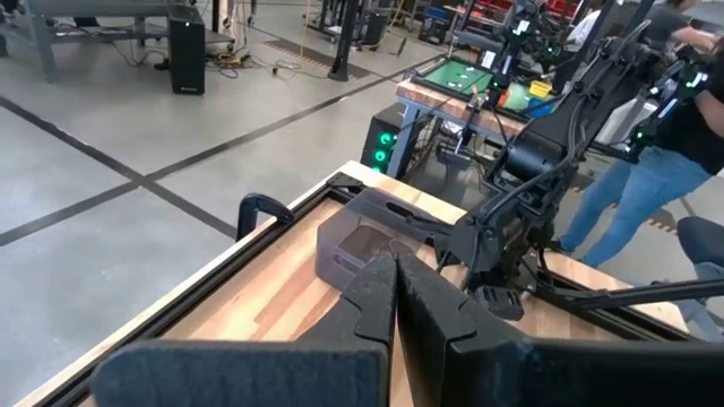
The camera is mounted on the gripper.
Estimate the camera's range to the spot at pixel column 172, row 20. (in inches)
Roughly 107.3 inches.

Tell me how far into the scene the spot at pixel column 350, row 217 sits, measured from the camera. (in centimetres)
The spot at pixel column 350, row 217 sits about 67.7 centimetres away.

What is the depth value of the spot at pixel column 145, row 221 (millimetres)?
1766 millimetres, roughly.

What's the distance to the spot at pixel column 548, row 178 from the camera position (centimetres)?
Roughly 39.6 centimetres.

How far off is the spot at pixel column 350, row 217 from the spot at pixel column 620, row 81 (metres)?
Around 0.445 metres.

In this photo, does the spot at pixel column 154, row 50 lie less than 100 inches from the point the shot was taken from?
no

